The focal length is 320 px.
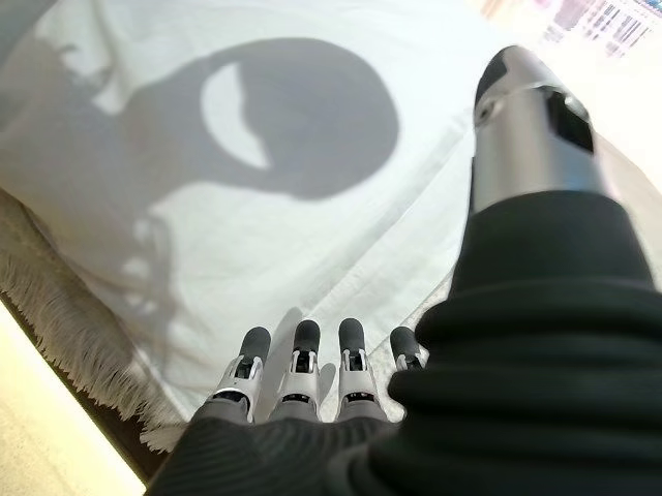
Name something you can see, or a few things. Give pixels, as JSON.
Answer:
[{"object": "sheet", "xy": [341, 237]}]

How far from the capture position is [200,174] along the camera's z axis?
0.218 meters

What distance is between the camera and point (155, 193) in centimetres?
21.7

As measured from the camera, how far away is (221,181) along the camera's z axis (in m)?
0.217
